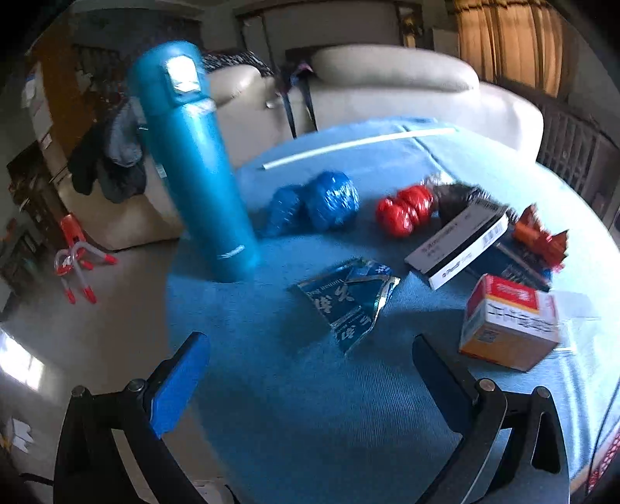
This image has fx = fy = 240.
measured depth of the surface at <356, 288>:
19.0 cm
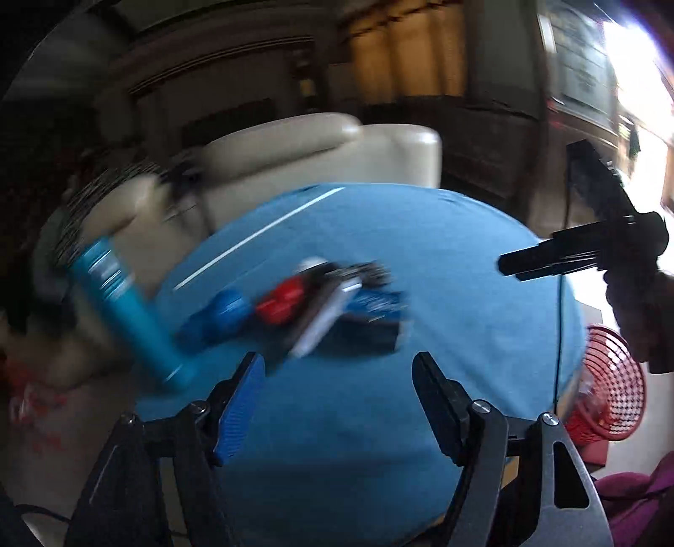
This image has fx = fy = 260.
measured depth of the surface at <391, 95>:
304.8 cm
